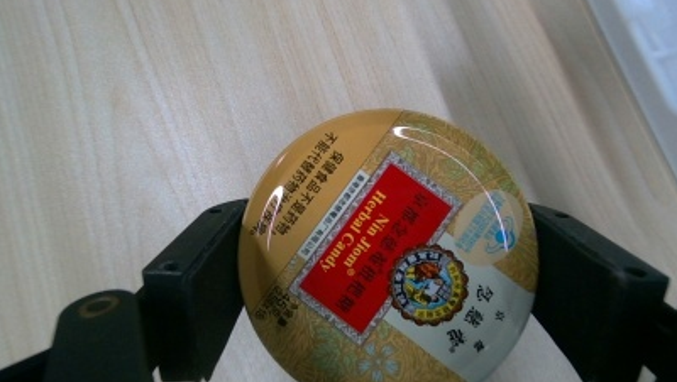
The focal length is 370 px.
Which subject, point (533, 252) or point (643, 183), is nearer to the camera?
point (533, 252)

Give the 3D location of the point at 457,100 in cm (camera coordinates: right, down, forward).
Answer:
(4.2, -3.2, 12.8)

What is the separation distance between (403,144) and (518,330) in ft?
0.14

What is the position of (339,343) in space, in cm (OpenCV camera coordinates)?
(0.0, 3.0, 7.1)

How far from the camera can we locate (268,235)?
74 millimetres

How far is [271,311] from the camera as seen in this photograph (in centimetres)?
7.2

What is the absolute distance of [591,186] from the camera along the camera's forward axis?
0.12 metres

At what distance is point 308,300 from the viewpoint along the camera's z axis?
0.07 meters

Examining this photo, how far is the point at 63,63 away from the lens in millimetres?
137

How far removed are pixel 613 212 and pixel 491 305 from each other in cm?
8.1

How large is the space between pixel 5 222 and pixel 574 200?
19.5 centimetres

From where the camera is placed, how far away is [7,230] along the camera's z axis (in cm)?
12.9

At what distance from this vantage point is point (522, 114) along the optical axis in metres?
0.13

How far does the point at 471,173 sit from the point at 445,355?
0.120 ft

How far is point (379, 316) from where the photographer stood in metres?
0.07

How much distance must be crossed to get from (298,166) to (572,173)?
0.327 feet

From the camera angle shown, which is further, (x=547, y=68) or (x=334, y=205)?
(x=547, y=68)

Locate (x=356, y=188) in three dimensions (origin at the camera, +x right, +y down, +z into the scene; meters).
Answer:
(0.004, 0.000, 0.075)

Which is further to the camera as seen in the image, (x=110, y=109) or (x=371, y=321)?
(x=110, y=109)

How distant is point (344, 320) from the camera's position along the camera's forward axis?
0.07 metres

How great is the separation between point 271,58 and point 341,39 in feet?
0.09
